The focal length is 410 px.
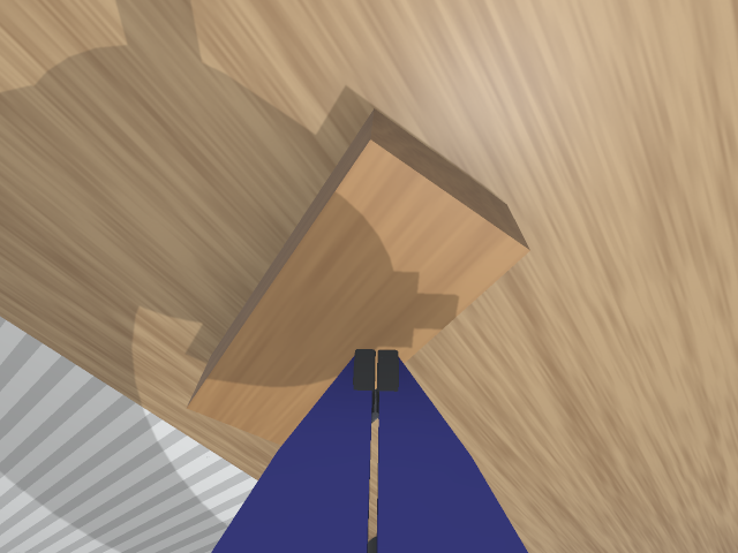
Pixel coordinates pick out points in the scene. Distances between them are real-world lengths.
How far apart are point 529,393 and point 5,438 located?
11.82 inches

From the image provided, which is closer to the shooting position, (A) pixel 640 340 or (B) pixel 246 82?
(B) pixel 246 82

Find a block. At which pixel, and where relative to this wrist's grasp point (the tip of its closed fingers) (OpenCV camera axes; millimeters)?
[359,280], offset (-5, -25, -4)

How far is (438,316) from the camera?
0.13 metres

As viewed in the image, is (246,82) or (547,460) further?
(547,460)

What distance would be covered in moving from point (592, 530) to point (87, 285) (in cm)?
33.6

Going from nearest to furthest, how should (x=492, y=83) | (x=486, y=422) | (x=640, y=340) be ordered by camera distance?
(x=492, y=83) < (x=640, y=340) < (x=486, y=422)

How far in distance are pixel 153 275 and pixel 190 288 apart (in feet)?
0.05

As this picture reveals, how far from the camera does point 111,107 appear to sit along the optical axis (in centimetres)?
12.6

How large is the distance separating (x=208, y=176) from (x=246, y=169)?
0.01 m

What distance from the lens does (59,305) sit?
0.18 meters

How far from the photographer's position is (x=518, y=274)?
0.16 meters

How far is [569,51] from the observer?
0.368 feet

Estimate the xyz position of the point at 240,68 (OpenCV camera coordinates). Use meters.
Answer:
(-0.037, -0.060, 0.118)

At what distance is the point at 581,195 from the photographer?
0.449 feet

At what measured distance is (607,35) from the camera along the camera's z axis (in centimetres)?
11.0

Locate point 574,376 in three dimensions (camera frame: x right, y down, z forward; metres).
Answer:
(0.095, 0.046, 0.189)

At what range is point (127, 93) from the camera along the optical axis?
124mm
